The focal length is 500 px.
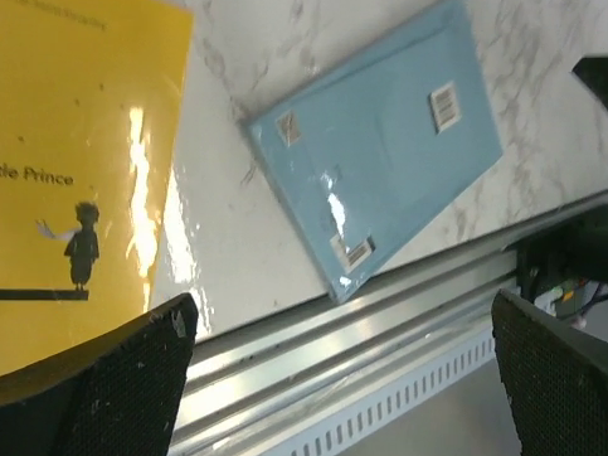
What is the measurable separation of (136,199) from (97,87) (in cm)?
6.0

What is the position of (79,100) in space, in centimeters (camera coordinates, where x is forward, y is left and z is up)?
(25.1, 10.9, 6.3)

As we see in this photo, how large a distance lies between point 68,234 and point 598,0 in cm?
56.5

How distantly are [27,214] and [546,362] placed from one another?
238 mm

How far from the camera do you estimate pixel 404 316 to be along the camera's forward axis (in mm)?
423

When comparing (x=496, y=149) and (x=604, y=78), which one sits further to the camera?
(x=496, y=149)

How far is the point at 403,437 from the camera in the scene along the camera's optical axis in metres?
0.445

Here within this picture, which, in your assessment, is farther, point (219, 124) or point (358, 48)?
point (358, 48)

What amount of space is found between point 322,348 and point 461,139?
8.29 inches

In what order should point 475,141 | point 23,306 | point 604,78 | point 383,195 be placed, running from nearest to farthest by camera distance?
point 23,306 → point 604,78 → point 383,195 → point 475,141

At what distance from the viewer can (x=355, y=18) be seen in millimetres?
347

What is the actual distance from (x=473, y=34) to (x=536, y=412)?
0.385 metres

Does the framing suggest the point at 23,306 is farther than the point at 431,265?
No

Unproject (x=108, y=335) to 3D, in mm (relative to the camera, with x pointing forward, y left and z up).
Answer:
(108, 41, -23)

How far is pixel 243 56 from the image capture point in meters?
0.308

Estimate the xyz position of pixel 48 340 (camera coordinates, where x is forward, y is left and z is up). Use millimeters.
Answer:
(262, 131, -58)

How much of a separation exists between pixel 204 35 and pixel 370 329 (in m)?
0.251

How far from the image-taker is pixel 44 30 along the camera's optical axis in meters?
0.238

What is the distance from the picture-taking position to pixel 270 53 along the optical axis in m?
0.317

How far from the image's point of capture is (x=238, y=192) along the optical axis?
32.1 cm

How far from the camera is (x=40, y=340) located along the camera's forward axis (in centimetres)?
26.1

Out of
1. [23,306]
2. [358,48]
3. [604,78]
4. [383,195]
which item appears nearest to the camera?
[23,306]

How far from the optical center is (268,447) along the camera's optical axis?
363 millimetres
